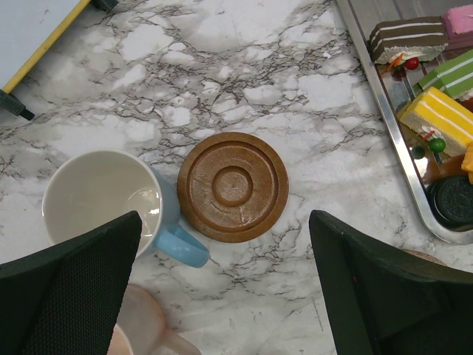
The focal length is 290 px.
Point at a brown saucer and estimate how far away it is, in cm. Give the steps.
Location: (232, 180)
Opposite edges: (193, 226), (271, 148)
Apparent size = sqrt((271 - 193)^2 + (226 - 148)^2) = 110 px
Physical size: about 10.8 cm
Depth = focal length * physical size / apparent size = 290 * 10.8 / 110 = 28.5 cm
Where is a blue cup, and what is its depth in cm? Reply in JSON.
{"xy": [100, 185], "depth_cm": 23.8}
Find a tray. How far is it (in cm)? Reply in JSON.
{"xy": [362, 15], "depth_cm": 31.6}
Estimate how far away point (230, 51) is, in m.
0.317
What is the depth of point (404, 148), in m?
0.284
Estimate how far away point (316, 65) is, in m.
0.311
